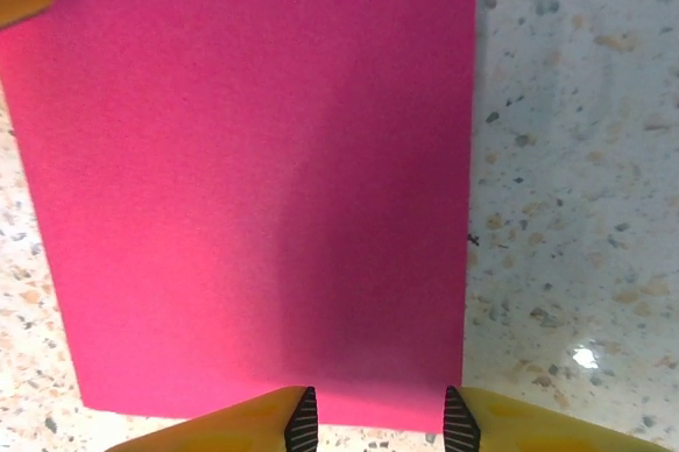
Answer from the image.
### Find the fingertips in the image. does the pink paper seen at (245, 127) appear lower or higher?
higher

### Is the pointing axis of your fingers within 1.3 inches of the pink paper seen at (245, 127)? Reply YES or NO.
NO

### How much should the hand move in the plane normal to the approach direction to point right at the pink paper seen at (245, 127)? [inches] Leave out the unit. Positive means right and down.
[-1.0, -2.1]

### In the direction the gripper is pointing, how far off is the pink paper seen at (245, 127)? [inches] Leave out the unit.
0.8

